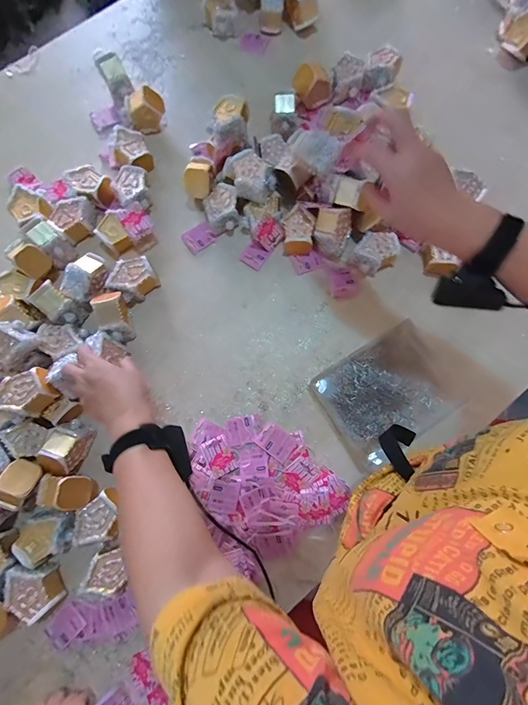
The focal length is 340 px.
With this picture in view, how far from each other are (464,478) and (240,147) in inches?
26.05

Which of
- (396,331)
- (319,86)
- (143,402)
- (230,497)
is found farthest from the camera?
(319,86)

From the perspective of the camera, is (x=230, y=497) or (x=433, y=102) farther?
(x=433, y=102)

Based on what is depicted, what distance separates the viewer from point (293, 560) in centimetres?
54.5

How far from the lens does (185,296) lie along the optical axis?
0.635 m

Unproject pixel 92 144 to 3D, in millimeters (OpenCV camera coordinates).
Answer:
(-367, -444, 737)

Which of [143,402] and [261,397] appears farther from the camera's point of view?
[261,397]

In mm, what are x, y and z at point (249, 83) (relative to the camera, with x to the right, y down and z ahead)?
(-33, -604, 774)

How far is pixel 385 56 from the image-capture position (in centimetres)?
69.0

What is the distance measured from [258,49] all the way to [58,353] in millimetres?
766

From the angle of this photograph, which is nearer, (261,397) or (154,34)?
(261,397)

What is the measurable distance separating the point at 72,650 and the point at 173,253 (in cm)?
66.8

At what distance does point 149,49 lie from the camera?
2.483 ft

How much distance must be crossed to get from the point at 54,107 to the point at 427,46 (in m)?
0.832

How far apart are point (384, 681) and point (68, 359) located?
0.547 m

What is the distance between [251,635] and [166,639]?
59 mm

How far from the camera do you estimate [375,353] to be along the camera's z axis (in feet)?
2.032

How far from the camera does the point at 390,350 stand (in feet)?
2.034

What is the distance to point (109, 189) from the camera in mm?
644

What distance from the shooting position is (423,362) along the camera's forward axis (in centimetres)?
60.6

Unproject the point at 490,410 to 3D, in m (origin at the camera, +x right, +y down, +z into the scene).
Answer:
(0.380, 0.098, 0.576)

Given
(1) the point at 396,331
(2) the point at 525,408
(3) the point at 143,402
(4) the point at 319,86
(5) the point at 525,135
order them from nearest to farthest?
(3) the point at 143,402 < (1) the point at 396,331 < (4) the point at 319,86 < (5) the point at 525,135 < (2) the point at 525,408

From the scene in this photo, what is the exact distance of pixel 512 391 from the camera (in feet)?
1.906
